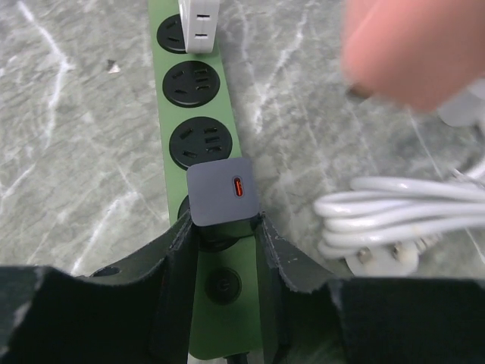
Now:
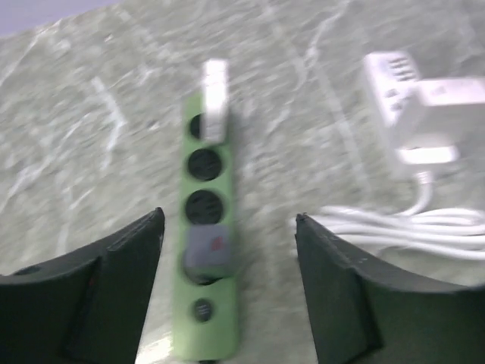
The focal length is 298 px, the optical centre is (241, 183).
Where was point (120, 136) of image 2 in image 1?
[65, 86]
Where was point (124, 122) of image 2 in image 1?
[70, 65]
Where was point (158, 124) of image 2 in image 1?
[119, 65]
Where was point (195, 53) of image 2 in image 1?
out of view
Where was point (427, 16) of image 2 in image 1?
out of view
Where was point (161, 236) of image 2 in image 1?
on the gripper
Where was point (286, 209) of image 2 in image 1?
[313, 176]
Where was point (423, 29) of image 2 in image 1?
out of view
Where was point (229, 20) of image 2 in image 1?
out of view
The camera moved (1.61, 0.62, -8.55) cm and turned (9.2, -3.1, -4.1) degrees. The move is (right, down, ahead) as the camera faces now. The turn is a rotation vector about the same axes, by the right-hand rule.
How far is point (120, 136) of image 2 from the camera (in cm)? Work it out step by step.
Same point in image 1: (65, 86)
Lens distortion: small
Without the rotation = (65, 86) rotated by (-9.2, 3.1, 4.1) degrees = (98, 128)
Parallax in x = 98 - 120 = -22 px
Pixels from centre = 98 - 241 = -143 px
Depth = (focal length * move right - pixels from centre * move ahead) / parallax = (298 * 1.61 - (-143) * (-8.55)) / (-22) = (479.78 - 1222.65) / (-22) = -742.87 / (-22) = 33.8 cm
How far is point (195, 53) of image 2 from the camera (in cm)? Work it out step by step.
Same point in image 1: out of view, so can't triangulate
Depth ≈ 40.2 cm
